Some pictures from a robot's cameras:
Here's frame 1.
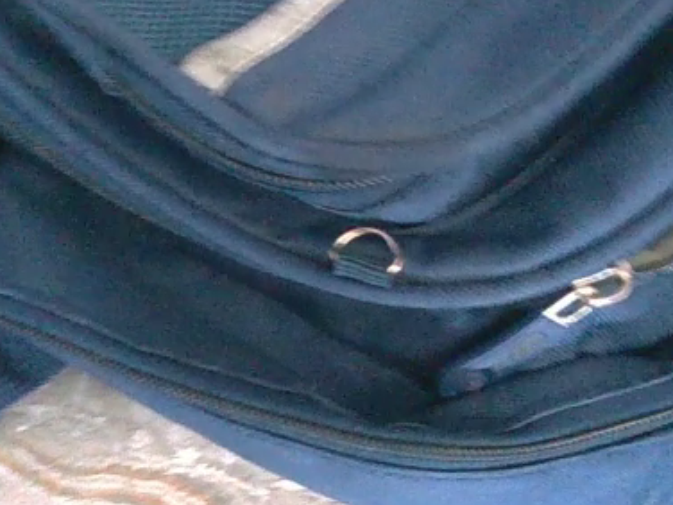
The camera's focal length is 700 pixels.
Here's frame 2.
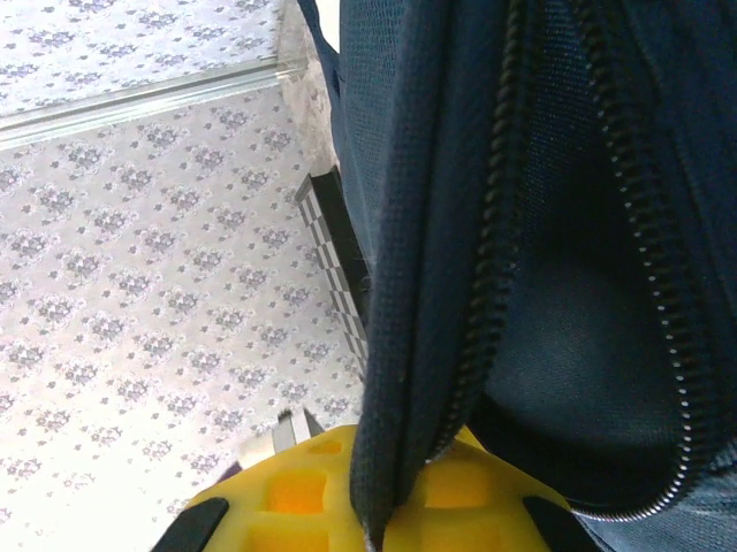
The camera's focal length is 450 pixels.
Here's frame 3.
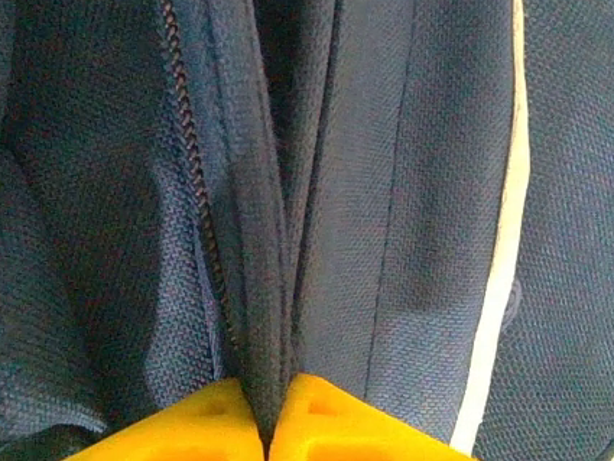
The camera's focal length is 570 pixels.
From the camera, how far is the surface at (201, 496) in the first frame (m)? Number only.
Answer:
0.206
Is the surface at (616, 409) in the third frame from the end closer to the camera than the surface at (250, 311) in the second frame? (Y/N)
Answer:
Y
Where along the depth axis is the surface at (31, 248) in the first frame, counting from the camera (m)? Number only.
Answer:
0.168
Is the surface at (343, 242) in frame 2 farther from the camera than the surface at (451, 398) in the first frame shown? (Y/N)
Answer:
Y
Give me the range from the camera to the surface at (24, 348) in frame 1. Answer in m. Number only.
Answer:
0.198
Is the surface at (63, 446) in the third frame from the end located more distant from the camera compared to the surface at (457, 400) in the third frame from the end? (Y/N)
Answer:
Y
